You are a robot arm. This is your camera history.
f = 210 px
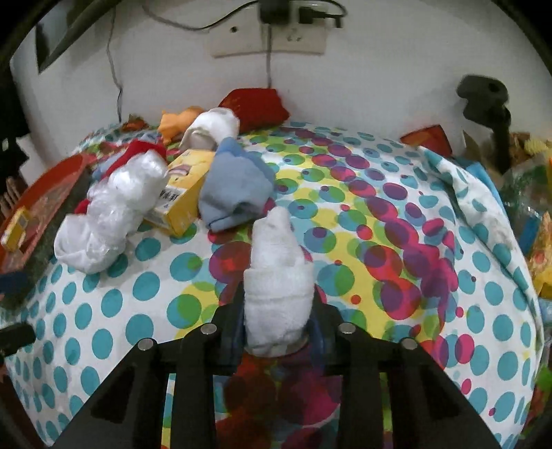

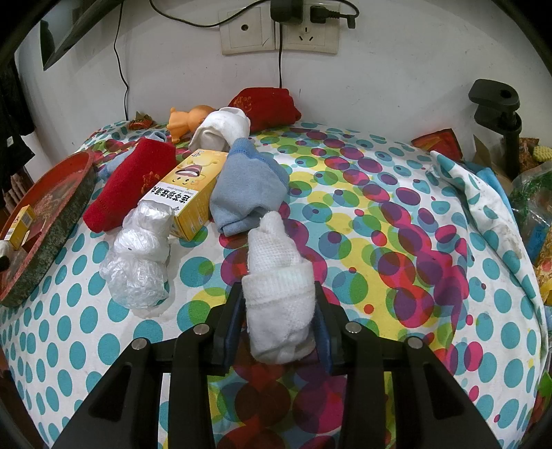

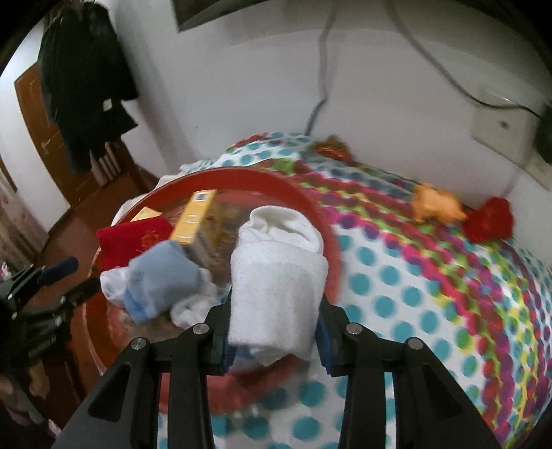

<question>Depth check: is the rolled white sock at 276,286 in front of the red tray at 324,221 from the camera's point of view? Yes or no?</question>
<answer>Yes.</answer>
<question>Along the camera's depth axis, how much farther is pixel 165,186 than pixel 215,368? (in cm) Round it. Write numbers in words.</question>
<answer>Twenty-four centimetres.</answer>
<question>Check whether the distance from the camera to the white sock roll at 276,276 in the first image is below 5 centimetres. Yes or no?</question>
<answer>No.</answer>
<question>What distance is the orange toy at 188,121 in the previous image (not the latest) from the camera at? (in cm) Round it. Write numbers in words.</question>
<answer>Twenty-five centimetres.</answer>
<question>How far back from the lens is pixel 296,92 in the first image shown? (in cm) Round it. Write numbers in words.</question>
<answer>Twenty-six centimetres.</answer>
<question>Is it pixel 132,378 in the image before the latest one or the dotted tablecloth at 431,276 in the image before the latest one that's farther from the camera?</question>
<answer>The dotted tablecloth at 431,276 in the image before the latest one.</answer>
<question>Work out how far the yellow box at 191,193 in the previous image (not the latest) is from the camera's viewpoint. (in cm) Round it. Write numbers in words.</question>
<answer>Fifteen centimetres.</answer>
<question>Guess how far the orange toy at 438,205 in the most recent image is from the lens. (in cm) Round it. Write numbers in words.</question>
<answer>Twenty-one centimetres.</answer>
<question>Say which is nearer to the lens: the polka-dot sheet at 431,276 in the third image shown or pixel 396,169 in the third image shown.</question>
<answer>The polka-dot sheet at 431,276 in the third image shown.</answer>
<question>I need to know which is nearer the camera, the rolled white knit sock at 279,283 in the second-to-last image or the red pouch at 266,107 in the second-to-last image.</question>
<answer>The rolled white knit sock.</answer>
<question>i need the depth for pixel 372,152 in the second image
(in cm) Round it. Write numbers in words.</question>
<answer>Twenty-four centimetres.</answer>
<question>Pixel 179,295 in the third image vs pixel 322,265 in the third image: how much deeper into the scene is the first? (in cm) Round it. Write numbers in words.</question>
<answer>Eight centimetres.</answer>
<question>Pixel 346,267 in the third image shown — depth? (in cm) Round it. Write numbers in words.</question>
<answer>Twenty-two centimetres.</answer>
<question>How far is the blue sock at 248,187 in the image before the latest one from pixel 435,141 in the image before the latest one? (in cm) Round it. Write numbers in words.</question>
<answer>Twenty-nine centimetres.</answer>
